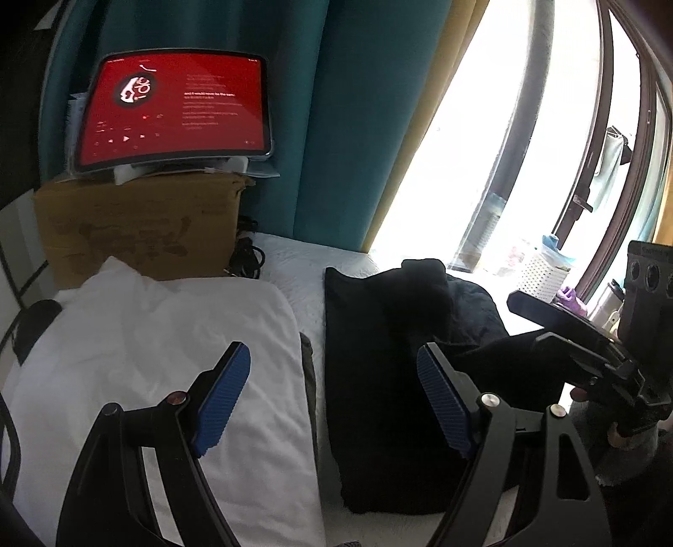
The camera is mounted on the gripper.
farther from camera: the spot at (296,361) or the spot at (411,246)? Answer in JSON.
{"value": "spot at (411,246)"}
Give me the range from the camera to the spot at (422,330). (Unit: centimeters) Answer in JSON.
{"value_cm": 30.3}
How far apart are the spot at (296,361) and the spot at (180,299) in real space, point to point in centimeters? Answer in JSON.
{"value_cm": 12.9}
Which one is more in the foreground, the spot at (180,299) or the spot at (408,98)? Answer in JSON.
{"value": "spot at (180,299)"}
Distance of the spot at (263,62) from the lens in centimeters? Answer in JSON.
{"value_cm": 25.3}
